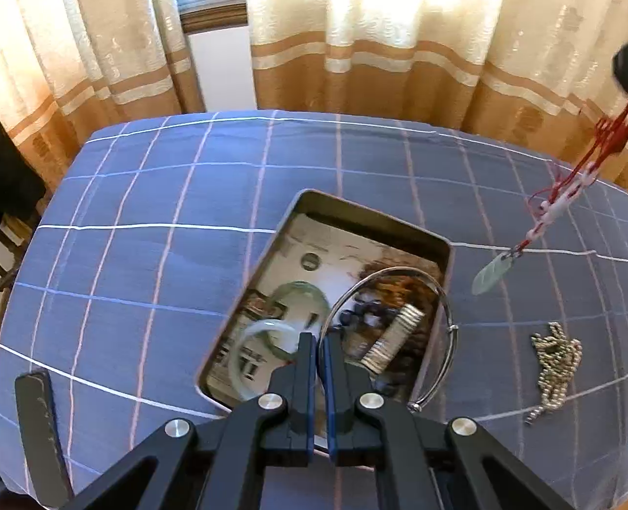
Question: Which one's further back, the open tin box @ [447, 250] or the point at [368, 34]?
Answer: the point at [368, 34]

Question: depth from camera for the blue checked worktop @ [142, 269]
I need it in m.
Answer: 0.275 metres

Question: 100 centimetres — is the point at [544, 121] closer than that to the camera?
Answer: yes

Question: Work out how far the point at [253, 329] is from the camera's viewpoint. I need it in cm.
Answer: 21.9 centimetres

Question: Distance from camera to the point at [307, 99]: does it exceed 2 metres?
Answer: no

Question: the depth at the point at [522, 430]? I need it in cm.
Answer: 19.9 centimetres

